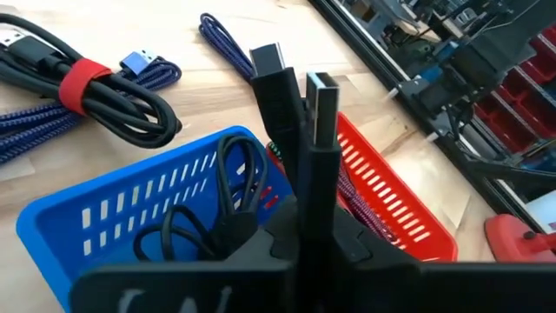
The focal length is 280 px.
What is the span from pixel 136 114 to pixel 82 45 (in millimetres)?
110

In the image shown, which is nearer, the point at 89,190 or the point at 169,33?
the point at 89,190

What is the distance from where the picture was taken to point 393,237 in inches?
9.78

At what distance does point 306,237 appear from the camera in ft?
0.244

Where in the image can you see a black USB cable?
(224, 187)

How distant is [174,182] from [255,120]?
0.453 feet

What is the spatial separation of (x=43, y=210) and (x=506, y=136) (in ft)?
13.949

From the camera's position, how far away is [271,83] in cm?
9.1

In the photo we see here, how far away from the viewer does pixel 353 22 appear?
62.2 centimetres

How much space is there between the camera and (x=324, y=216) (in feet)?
0.238

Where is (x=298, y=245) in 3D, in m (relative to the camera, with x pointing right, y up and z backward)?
(0.004, -0.020, -0.066)

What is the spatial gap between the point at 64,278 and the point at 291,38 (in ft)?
1.377

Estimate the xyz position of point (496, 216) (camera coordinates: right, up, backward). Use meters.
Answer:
(0.332, -0.088, -0.428)

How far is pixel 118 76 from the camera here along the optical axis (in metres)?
0.163

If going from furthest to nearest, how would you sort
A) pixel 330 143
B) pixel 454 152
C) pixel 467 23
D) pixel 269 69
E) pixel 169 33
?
pixel 467 23 > pixel 454 152 > pixel 169 33 > pixel 269 69 > pixel 330 143

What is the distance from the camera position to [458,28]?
9.484 ft

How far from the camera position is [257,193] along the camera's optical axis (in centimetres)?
15.7

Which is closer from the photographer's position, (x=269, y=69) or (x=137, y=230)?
(x=269, y=69)
